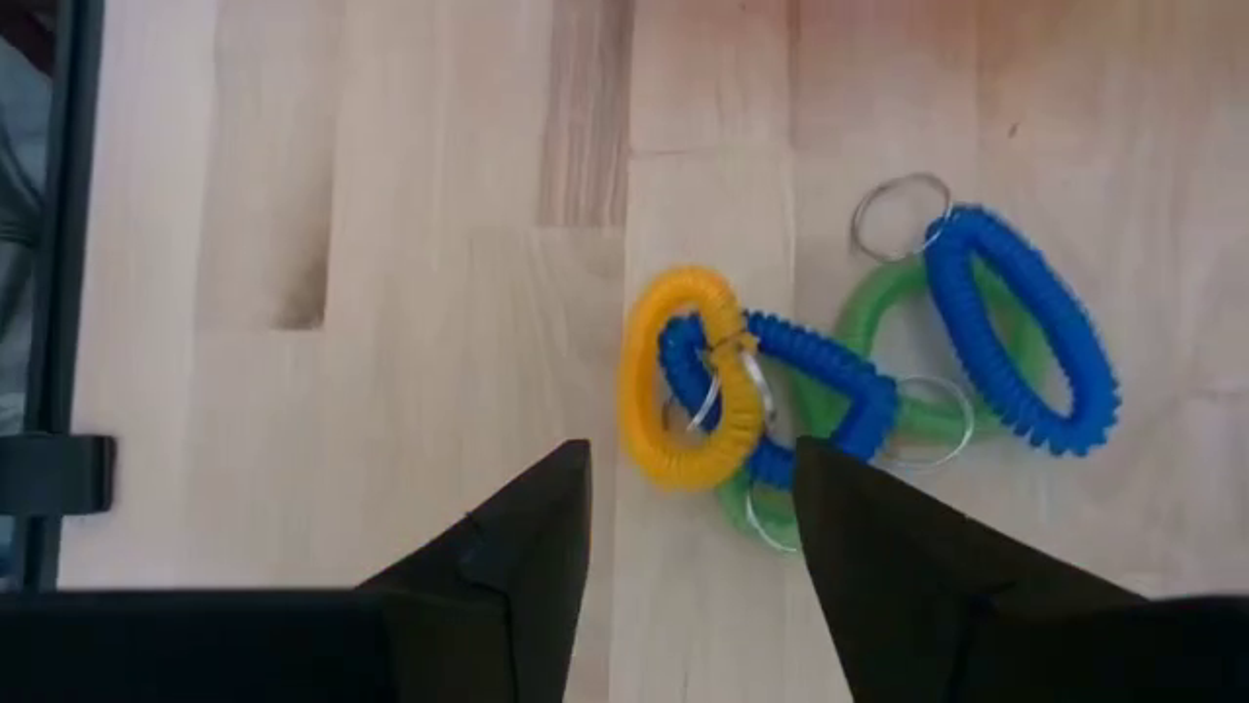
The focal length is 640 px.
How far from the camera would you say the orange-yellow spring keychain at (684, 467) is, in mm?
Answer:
155
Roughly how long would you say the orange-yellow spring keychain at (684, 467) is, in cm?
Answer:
5.5
